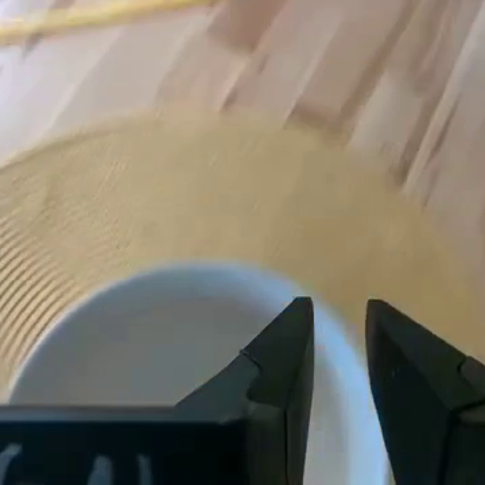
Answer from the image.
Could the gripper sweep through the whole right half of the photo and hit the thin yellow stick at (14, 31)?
No.
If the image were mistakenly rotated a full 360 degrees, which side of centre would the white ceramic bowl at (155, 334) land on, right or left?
Left.
